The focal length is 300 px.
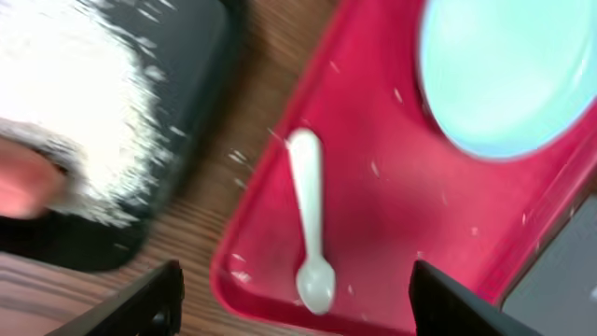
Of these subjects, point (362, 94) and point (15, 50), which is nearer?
point (15, 50)

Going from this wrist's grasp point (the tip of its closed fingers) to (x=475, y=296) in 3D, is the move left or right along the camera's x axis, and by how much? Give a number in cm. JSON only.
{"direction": "right", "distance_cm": 4.2}

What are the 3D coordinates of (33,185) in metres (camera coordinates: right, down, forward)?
(-0.138, 0.008, 0.155)

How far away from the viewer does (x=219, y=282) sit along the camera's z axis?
0.231m

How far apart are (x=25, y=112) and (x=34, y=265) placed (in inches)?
4.21

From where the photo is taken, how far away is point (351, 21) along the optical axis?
20.2cm

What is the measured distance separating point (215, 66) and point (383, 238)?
0.646ft

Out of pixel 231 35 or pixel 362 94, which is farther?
pixel 362 94

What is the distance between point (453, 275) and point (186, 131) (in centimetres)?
29.3

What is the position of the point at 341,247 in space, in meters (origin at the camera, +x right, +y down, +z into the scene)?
(0.037, 0.068, 0.261)

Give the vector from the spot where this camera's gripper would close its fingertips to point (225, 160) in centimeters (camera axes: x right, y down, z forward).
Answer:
(-5.1, -4.0, 11.9)

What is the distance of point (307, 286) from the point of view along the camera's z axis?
257mm

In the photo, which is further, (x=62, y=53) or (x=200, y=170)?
(x=200, y=170)

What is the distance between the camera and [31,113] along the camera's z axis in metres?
0.171

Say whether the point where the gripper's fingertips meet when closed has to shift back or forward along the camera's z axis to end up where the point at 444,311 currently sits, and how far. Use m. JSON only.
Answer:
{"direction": "back", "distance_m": 0.021}

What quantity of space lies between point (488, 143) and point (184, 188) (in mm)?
249

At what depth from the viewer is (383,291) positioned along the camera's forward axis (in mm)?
292

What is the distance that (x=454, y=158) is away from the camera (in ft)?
0.857

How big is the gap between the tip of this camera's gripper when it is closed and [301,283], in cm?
17.3

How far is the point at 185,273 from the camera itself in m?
0.236

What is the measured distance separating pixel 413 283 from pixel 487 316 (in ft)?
0.112

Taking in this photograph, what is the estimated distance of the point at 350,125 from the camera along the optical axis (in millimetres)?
226

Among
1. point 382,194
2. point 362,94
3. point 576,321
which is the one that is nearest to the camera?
point 362,94

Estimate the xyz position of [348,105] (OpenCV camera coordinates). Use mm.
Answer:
(36, -47, 221)

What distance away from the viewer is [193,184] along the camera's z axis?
215mm

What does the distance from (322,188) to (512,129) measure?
7.00 inches

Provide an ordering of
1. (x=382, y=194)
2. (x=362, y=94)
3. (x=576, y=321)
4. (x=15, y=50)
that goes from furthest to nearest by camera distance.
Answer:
(x=576, y=321) → (x=382, y=194) → (x=362, y=94) → (x=15, y=50)
